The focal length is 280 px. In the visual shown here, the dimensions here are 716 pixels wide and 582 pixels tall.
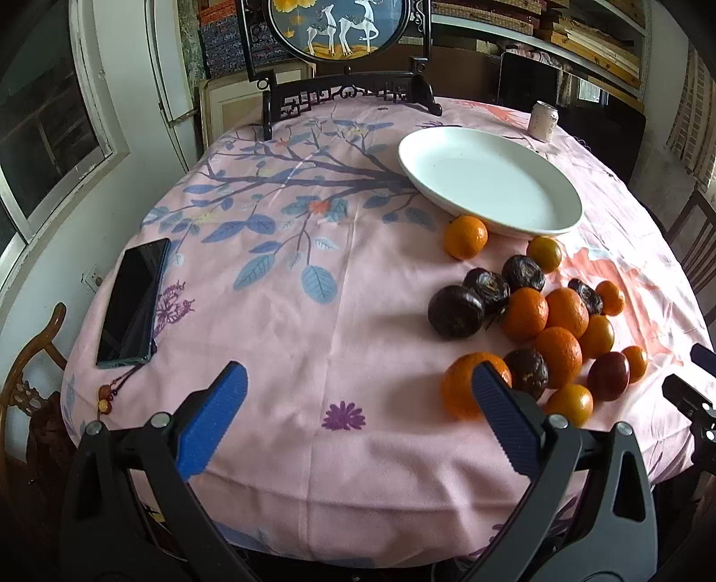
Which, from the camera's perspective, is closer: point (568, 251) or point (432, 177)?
point (568, 251)

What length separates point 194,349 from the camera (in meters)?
0.191

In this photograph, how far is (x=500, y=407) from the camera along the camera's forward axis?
3.28 inches

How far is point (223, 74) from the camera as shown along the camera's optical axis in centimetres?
101.9

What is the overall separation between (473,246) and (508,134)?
42.9cm

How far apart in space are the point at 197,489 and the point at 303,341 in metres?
0.137

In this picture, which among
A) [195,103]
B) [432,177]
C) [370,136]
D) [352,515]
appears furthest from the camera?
[195,103]

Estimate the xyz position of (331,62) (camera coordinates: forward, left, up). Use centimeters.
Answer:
(43.0, 5.4, 45.5)

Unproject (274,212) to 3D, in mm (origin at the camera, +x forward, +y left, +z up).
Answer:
(298, 95, 81)

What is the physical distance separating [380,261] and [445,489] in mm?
188

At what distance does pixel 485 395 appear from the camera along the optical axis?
9.6cm

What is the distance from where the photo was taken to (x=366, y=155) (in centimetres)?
37.5

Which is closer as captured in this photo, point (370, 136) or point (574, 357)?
point (574, 357)

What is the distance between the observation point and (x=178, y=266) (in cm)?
25.1

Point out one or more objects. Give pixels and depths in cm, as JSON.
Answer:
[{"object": "black phone", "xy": [133, 301], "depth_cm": 21.3}, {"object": "plate", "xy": [559, 219], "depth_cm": 26.7}]

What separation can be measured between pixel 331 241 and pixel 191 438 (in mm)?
218

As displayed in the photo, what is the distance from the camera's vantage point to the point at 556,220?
0.267 metres

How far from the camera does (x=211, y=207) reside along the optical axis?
319mm
